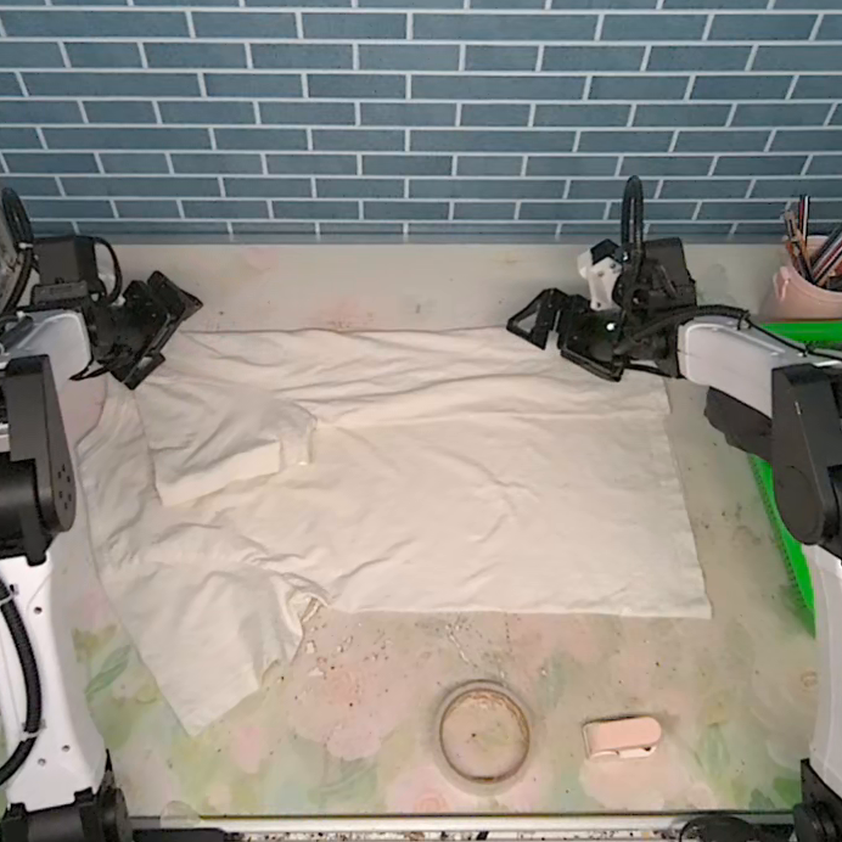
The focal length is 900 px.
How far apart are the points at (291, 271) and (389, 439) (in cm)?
30.8
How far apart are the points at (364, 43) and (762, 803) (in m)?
0.867
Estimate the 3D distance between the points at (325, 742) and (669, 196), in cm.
80.9
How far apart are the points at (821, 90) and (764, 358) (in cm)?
55.1
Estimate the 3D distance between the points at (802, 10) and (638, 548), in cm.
62.6
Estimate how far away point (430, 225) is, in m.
1.258
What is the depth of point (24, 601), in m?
0.618
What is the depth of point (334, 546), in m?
0.941
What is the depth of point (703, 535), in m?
0.958
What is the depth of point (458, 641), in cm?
88.3
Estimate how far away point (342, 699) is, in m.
0.852
